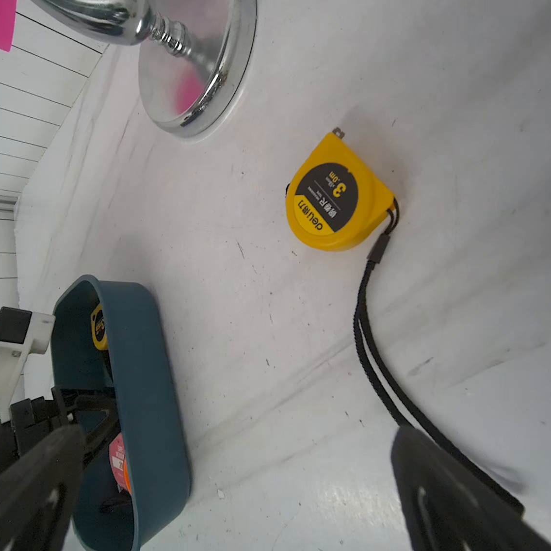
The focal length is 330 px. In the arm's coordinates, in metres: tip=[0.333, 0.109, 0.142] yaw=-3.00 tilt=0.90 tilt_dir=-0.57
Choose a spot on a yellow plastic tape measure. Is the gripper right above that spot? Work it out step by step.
Yellow plastic tape measure: pixel (339, 200)
Going straight down, the gripper lands at: (392, 368)
Gap right in the picture ~ -0.017 m
Gap up in the picture ~ 0.088 m
Picture right, in the arm's axes = (cos(yaw), sin(yaw)) = (cos(-3.00), sin(-3.00)) = (-0.990, -0.141)
Picture up, in the arm's axes = (-sin(yaw), cos(yaw)) = (0.141, -0.990)
Move = gap right * picture right + gap up * picture up = -0.017 * (-0.990, -0.141) + 0.088 * (0.141, -0.990) = (0.029, -0.085) m
Target = tip + move = (0.333, 0.109) + (0.029, -0.085) = (0.362, 0.024) m
Distance to move = sqrt(0.029**2 + (-0.085)**2) = 0.090 m
Lined up (within 0.02 m)? 0.090 >= 0.02, so no
